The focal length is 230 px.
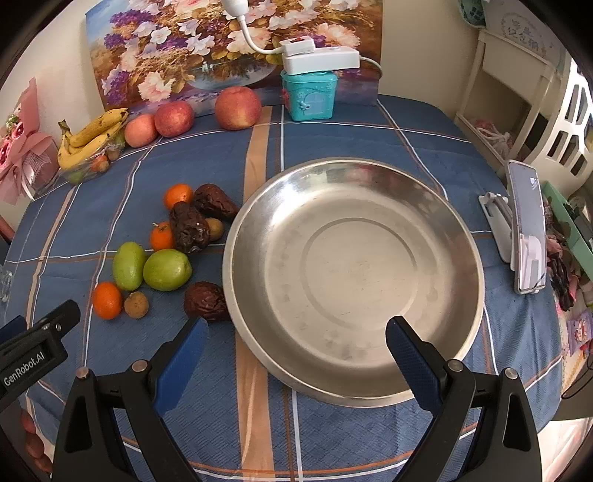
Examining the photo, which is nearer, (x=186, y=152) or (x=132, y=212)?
(x=132, y=212)

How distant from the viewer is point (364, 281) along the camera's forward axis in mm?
195

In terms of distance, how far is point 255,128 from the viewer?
0.315m

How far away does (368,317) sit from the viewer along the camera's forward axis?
179 millimetres

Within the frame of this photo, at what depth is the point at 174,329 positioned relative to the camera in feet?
0.579

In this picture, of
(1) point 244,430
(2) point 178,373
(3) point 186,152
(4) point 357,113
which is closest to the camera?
(2) point 178,373

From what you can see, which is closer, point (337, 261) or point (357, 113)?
point (337, 261)

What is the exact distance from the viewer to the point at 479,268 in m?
0.159

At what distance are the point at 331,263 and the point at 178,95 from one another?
428 mm

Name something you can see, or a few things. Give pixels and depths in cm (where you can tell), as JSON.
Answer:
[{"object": "stand", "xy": [499, 224]}, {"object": "empty steel plate", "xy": [459, 237], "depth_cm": 18.4}]

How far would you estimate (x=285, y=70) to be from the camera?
10.31 inches

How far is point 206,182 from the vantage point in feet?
0.838

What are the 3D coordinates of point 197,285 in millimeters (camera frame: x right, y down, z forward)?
(-79, 25, 171)

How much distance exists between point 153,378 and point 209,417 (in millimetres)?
122

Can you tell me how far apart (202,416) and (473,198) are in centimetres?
40.4

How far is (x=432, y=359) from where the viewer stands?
6.8cm

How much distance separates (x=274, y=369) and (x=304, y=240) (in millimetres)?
124

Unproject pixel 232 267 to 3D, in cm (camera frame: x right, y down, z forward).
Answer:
(-4.9, 1.0, 17.1)
